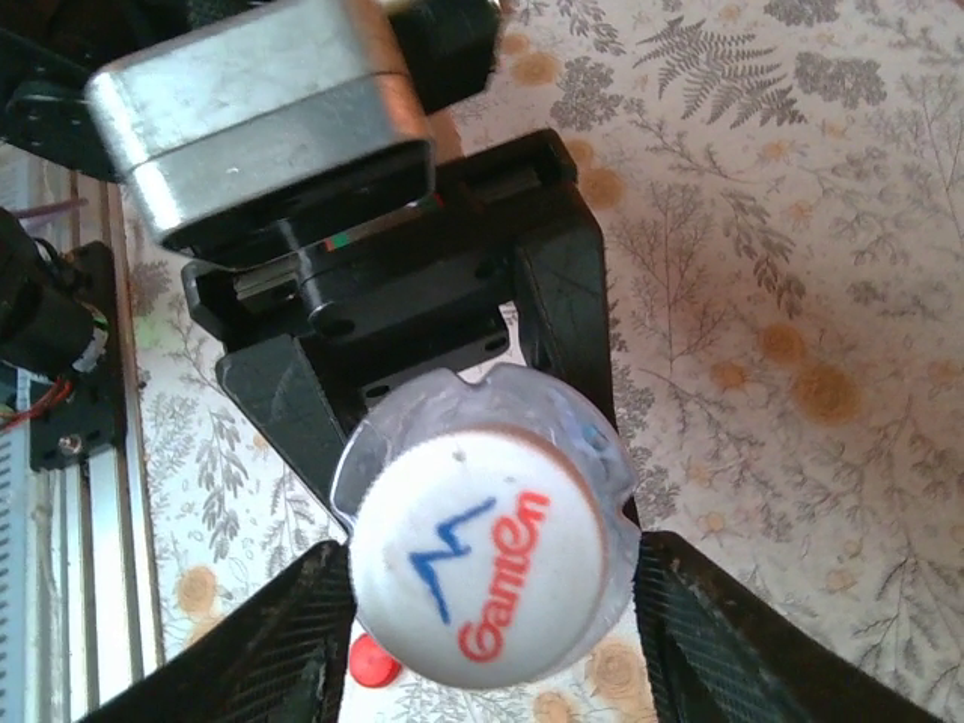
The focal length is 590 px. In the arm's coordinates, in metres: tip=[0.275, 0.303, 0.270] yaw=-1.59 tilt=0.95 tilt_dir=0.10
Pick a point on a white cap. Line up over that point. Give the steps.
White cap: at (479, 565)
Going straight down, the gripper lands at: (496, 563)
Error right in the image ~ 0.002 m
Error up in the image ~ -0.004 m
Image right, in the arm's axes = (cos(yaw), sin(yaw)) = (cos(-1.59), sin(-1.59)) = (-0.019, -1.000)
Image up, in the arm's axes = (-sin(yaw), cos(yaw)) = (1.000, -0.019)
Move = error right * image right + error up * image up = 0.002 * (-0.019, -1.000) + (-0.004) * (1.000, -0.019) = (-0.004, -0.002) m
Target = tip + move = (0.275, 0.303) + (-0.004, -0.002) = (0.271, 0.301) m
Length of the move = sqrt((-0.004)**2 + (-0.002)**2) = 0.004 m
Lined up to begin with (within 0.02 m)? 0.004 < 0.02, so yes
